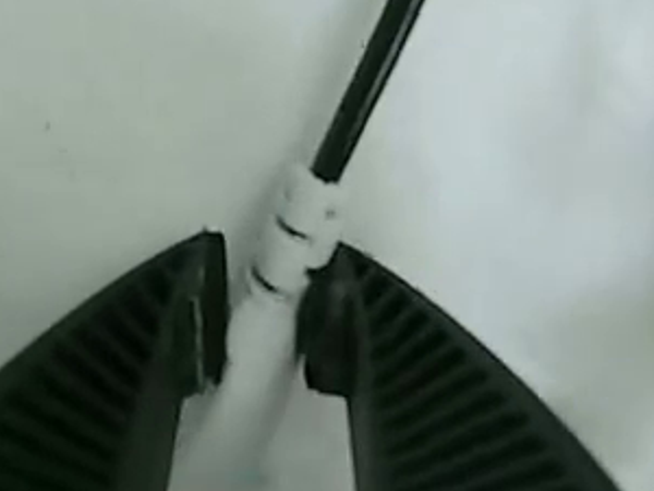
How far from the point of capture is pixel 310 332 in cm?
12.7

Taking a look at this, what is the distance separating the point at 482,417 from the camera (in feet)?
0.337

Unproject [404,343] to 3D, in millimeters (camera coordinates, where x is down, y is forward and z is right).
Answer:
(11, 113, 9)

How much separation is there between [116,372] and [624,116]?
0.231 ft

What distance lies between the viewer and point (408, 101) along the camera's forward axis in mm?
132

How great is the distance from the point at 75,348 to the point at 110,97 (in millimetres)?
43

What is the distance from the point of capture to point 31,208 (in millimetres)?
148

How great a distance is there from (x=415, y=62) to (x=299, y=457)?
0.198 feet

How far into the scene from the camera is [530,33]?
12.6 cm

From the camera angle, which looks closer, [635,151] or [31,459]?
[31,459]

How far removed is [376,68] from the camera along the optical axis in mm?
131

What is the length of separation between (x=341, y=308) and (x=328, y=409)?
27 mm

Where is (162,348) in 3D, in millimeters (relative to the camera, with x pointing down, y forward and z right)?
(12, 113, -19)

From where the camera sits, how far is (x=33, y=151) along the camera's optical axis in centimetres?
14.5

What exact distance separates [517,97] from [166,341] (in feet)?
0.180

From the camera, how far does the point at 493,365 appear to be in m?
0.110

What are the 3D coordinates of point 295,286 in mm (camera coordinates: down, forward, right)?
(5, 132, -4)

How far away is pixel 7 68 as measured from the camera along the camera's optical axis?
14.2 cm

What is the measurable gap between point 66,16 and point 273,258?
0.046 metres
